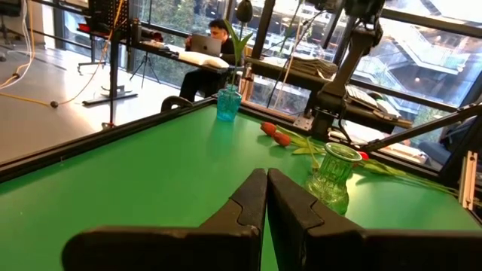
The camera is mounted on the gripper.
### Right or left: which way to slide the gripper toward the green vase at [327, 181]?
right

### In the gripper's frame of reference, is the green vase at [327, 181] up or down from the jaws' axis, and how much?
4.6 inches down

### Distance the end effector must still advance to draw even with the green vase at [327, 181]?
8.0 inches

